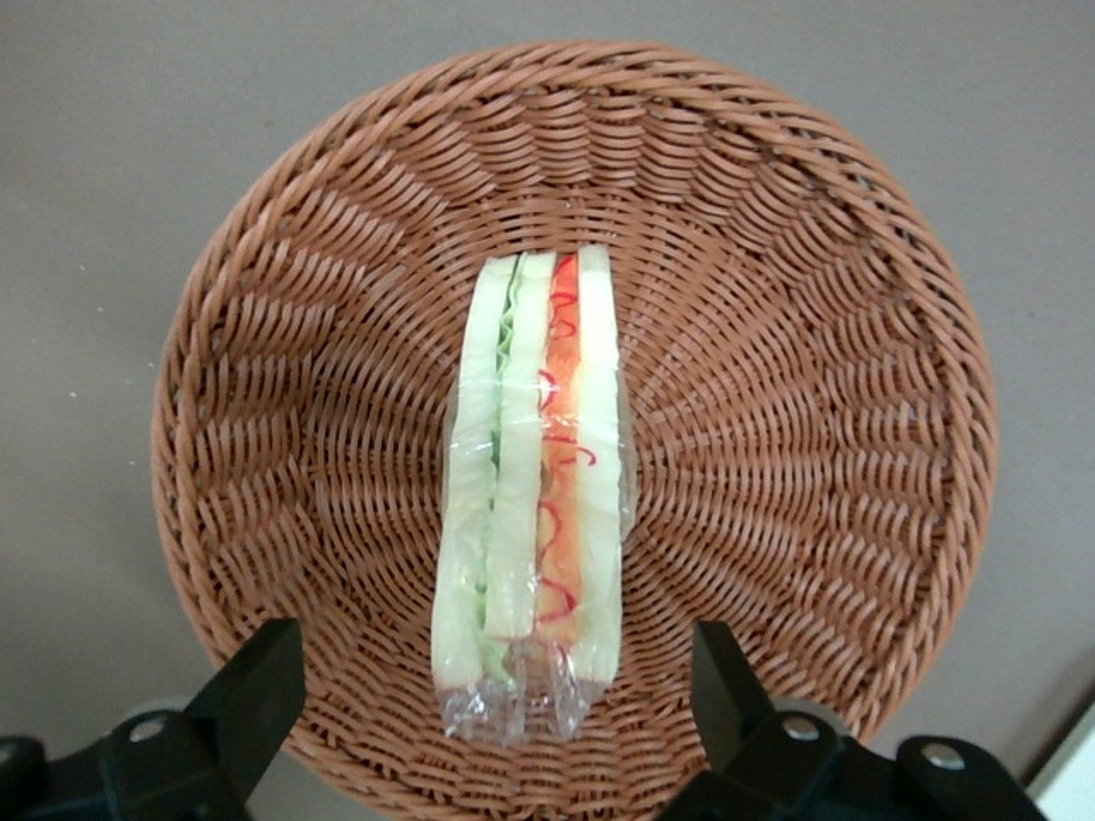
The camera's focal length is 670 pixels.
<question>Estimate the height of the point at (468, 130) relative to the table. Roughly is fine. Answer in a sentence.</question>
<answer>It's 4 cm up.</answer>
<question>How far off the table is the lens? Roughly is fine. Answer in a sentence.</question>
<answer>It's 28 cm up.</answer>
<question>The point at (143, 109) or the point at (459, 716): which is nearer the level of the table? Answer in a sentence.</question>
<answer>It's the point at (143, 109).</answer>
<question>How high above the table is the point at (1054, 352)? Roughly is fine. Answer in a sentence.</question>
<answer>It's 0 cm up.</answer>
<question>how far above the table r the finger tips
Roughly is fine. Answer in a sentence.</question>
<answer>The tips are 13 cm up.</answer>
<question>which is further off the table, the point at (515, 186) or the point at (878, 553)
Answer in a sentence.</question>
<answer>It's the point at (878, 553).</answer>
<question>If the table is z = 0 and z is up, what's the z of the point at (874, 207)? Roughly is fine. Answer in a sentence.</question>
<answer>Its height is 6 cm.</answer>
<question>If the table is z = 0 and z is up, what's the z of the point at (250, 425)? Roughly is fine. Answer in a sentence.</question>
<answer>It's 3 cm up.</answer>
